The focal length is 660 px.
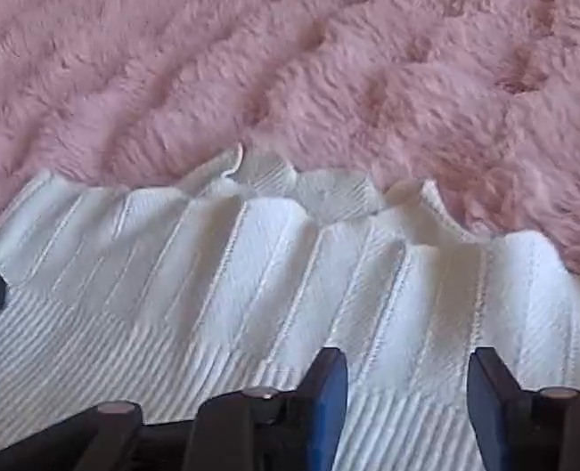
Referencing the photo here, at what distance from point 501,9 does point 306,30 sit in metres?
0.13

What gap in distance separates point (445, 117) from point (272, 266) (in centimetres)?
12.3

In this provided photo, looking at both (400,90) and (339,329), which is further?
(400,90)

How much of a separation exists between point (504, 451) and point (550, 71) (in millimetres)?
302

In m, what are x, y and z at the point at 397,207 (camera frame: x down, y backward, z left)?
(-0.012, -0.285, -0.047)

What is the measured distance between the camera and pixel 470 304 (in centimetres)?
24.0

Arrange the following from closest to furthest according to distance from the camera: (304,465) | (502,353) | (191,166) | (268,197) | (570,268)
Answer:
(304,465), (502,353), (570,268), (268,197), (191,166)

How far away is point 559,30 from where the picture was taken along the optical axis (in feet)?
1.27

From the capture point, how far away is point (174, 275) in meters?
0.28

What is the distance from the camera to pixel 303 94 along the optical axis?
35.8cm

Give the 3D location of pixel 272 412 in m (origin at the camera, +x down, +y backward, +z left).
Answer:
(0.026, -0.097, 0.003)

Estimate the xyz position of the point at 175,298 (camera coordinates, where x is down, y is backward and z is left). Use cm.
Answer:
(2.6, -27.2, 4.8)

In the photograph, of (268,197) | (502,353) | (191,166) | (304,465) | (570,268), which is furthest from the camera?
(191,166)

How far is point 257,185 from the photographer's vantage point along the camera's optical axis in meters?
0.31

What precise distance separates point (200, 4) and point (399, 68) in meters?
0.20

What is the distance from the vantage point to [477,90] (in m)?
0.34

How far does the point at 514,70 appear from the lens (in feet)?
1.17

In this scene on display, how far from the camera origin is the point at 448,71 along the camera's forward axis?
35.2cm

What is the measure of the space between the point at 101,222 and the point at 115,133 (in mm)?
84

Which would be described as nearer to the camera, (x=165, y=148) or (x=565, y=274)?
(x=565, y=274)

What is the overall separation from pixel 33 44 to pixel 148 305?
0.972 ft

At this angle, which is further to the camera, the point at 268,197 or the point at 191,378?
the point at 268,197

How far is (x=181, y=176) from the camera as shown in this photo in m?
0.34
